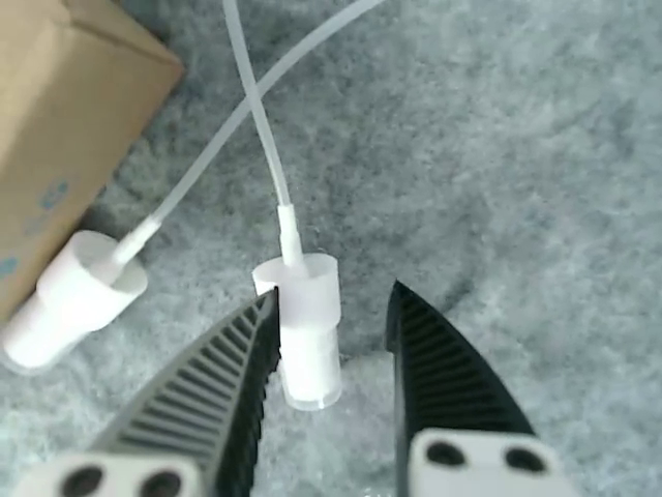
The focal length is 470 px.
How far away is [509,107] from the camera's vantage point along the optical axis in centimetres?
11.7

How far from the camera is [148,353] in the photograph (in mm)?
145

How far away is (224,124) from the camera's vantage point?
0.122 meters

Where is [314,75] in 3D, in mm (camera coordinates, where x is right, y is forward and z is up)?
(-4, 117, 44)

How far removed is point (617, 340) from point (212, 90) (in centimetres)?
13.3

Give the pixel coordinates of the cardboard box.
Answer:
[62, 135]

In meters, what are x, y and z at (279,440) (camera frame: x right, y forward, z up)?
(-0.016, 0.152, -0.061)

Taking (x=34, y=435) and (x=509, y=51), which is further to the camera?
(x=34, y=435)

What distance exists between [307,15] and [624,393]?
141 millimetres

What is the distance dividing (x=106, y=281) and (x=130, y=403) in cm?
5.0

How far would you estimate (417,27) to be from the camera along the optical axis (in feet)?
0.370

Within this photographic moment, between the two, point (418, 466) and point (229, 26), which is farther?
point (229, 26)

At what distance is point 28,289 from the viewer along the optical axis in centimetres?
13.7

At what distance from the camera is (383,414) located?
147 mm

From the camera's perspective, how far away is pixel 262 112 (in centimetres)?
12.0

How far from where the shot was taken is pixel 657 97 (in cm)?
11.5

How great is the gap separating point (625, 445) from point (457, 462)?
108mm

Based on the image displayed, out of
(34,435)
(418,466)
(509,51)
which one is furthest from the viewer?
(34,435)
